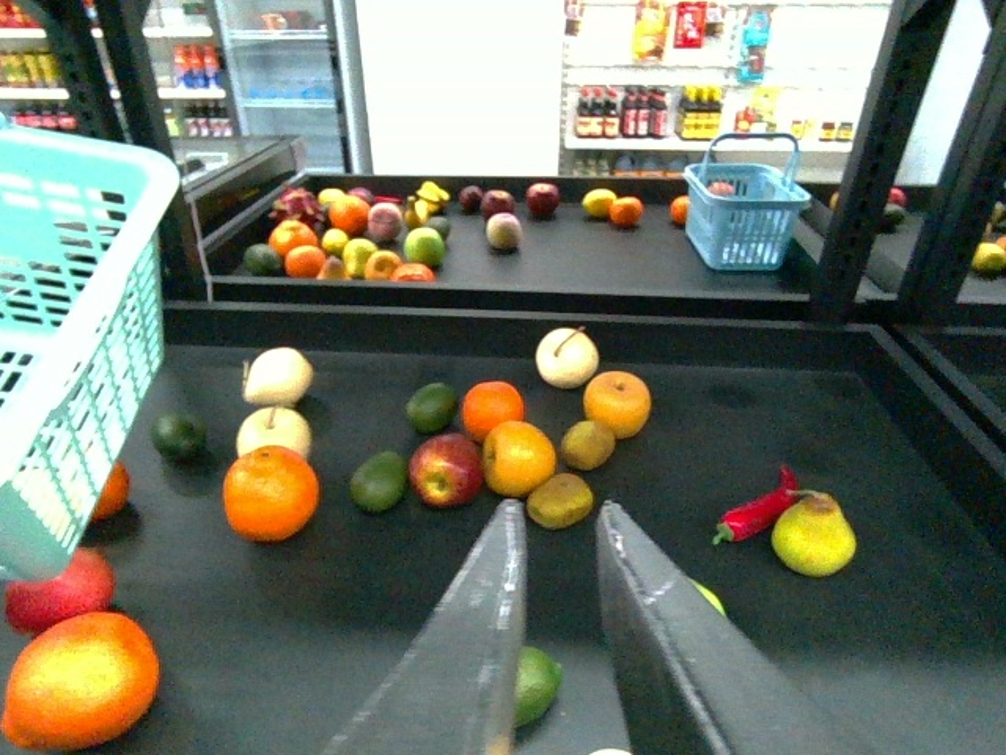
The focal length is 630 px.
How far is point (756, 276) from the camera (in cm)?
127.7
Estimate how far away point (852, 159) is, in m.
0.845
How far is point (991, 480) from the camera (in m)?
0.669
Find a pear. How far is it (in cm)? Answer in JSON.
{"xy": [815, 537], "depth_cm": 58.8}
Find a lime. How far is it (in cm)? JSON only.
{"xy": [535, 685], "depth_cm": 47.3}
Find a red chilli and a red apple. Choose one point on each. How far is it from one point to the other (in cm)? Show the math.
Red chilli: pixel (758, 507), depth ~ 66.1 cm
Red apple: pixel (444, 471), depth ~ 66.1 cm
Offset in the image plane ~ 33.5 cm
Depth offset = 66.1 - 66.1 = 0.0 cm
Straight-line distance = sqrt(offset in the image plane**2 + depth offset**2) = sqrt(33.5**2 + 0.0**2) = 33.5 cm
